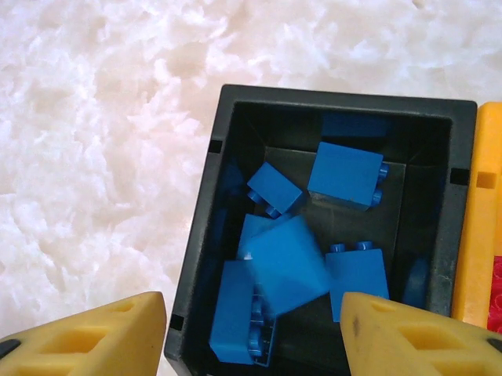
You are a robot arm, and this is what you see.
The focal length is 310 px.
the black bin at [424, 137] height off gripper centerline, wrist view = up 2.9cm
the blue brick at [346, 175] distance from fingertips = 11.5cm
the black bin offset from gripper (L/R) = right 8.9cm
